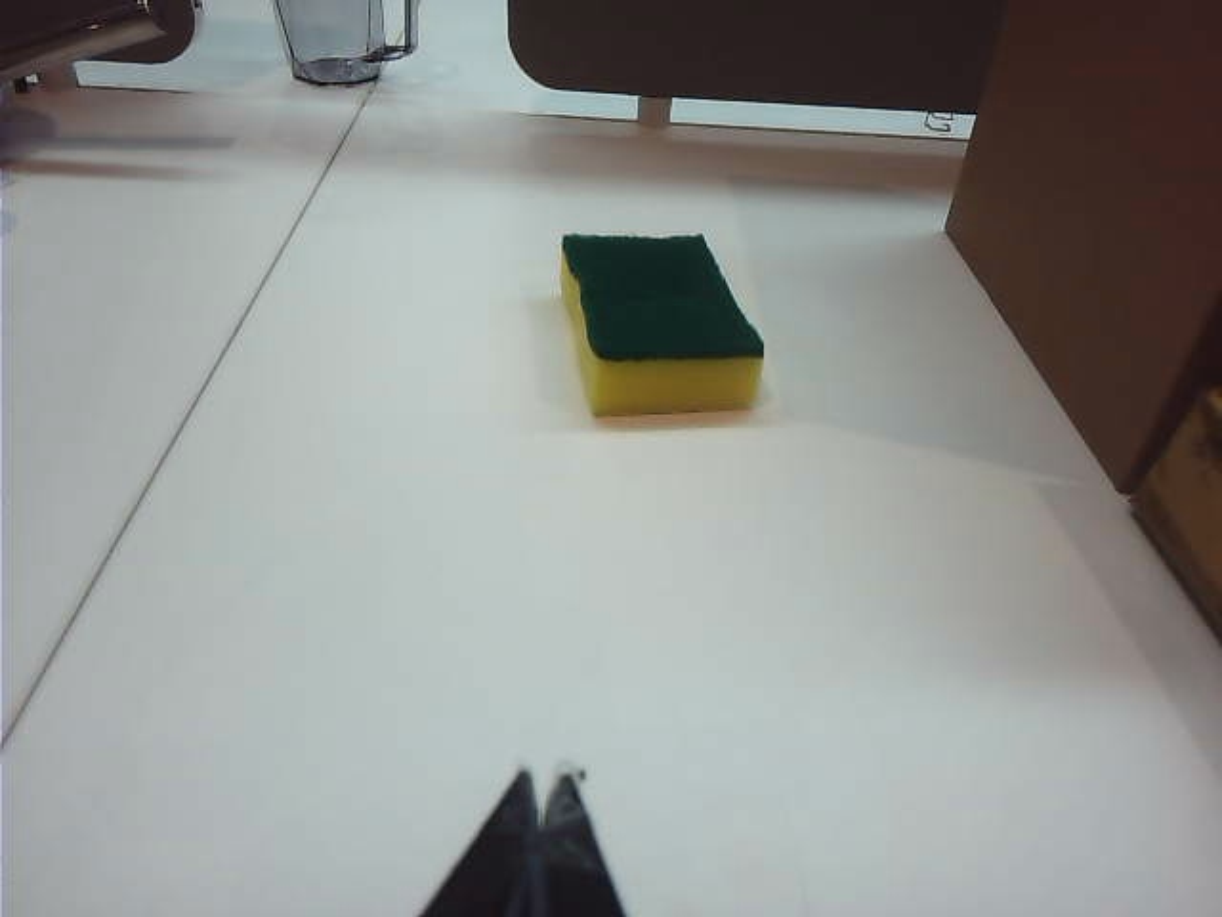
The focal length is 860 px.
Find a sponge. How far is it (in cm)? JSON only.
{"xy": [669, 344], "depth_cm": 34.2}
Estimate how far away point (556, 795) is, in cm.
22.1
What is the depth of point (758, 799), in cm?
22.4
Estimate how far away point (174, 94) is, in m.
0.592
